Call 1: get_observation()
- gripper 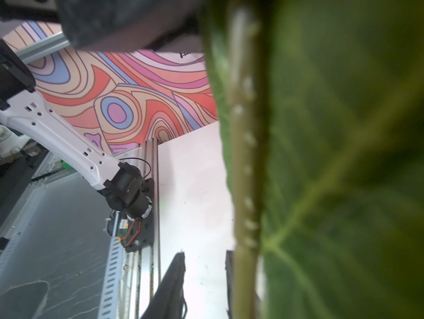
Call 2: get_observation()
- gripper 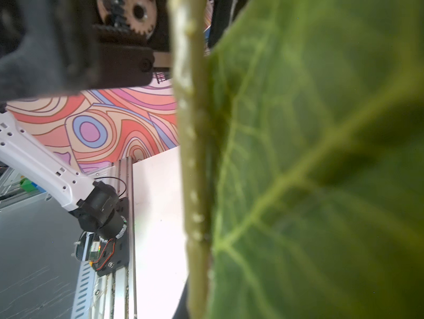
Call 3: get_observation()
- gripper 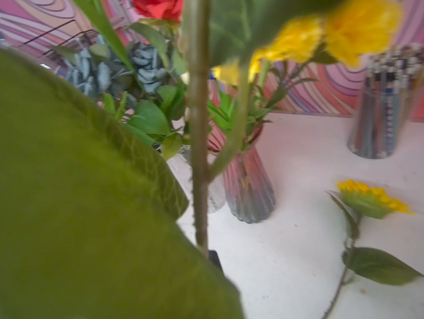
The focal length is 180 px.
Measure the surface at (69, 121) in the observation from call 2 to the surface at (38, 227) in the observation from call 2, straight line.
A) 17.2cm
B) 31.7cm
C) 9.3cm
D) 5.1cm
B) 31.7cm
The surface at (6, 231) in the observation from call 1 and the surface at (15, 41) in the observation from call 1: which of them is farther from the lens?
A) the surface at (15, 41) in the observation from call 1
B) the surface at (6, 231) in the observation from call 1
B) the surface at (6, 231) in the observation from call 1
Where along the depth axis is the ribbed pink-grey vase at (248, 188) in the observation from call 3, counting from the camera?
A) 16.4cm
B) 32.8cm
B) 32.8cm
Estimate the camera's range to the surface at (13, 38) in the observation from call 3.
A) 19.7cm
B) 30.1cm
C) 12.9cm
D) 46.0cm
D) 46.0cm
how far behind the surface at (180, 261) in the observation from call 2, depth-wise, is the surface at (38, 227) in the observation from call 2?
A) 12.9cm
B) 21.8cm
A) 12.9cm
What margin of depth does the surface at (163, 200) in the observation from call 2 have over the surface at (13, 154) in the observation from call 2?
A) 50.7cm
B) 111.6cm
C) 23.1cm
C) 23.1cm
